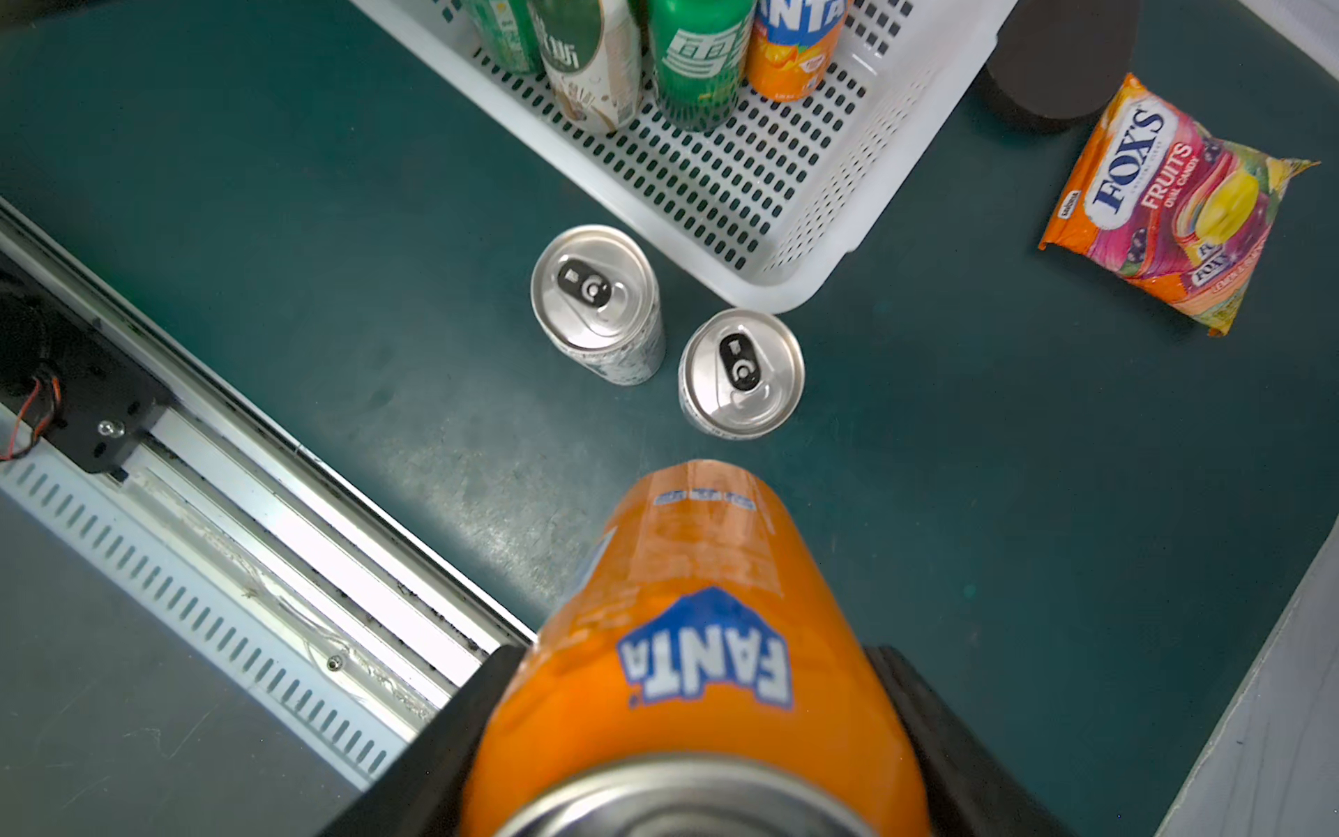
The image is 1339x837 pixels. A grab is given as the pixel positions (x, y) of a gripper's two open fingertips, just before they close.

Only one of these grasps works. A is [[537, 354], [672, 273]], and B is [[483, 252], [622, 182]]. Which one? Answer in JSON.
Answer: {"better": "A", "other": "misses"}

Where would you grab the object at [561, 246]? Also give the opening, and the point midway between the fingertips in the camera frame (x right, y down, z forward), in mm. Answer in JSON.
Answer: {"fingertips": [[534, 345], [670, 274]], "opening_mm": 77, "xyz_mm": [-40, -47, 238]}

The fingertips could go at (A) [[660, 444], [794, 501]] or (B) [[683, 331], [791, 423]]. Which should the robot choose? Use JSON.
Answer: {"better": "B", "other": "slips"}

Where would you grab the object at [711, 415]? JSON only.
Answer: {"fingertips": [[686, 319], [781, 444]]}

